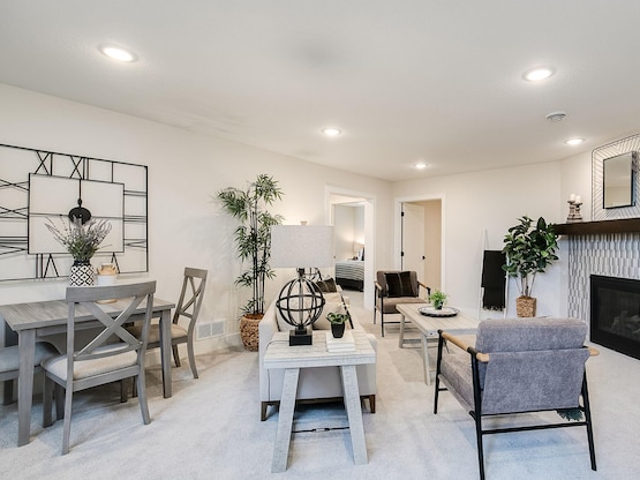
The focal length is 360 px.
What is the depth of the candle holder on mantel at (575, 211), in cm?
458.6
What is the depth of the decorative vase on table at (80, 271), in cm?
280.9
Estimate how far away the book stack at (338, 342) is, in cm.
216.4
